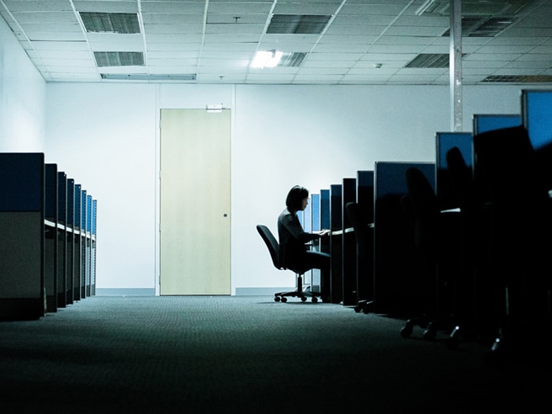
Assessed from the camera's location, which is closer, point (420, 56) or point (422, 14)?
point (422, 14)

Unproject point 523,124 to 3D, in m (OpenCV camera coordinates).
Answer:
(1.09, -0.37, 3.49)

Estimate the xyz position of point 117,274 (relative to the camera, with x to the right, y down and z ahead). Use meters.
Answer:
(-2.09, 0.89, 10.46)

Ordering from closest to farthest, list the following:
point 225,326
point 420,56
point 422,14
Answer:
point 225,326, point 422,14, point 420,56

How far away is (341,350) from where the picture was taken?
341cm

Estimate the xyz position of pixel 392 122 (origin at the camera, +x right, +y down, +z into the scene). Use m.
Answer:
(1.61, -1.16, 10.92)

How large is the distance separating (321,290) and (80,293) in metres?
2.60

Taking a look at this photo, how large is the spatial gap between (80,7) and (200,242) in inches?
155

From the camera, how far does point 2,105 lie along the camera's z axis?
25.5ft

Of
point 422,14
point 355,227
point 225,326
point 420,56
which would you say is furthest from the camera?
point 420,56

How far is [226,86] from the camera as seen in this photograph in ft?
35.1

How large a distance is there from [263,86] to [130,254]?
287 cm

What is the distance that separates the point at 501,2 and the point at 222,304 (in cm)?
387

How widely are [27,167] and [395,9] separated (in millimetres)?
3920

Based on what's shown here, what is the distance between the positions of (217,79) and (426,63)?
2.72 meters

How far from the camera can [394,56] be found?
9431 millimetres

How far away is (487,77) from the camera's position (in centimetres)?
1066

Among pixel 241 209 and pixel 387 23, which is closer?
pixel 387 23

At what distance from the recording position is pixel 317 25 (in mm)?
8146

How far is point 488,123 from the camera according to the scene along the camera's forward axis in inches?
172

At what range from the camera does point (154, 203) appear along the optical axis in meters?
10.5

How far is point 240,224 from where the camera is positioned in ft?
34.8

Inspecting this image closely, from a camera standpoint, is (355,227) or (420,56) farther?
(420,56)
